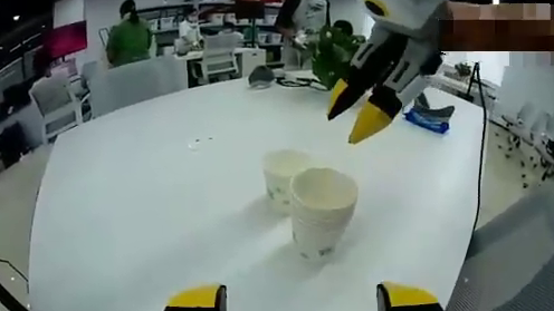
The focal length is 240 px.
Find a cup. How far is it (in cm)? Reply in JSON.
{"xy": [284, 165], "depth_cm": 34.1}
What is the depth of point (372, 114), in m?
0.221
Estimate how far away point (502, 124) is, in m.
3.433
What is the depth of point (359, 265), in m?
0.302
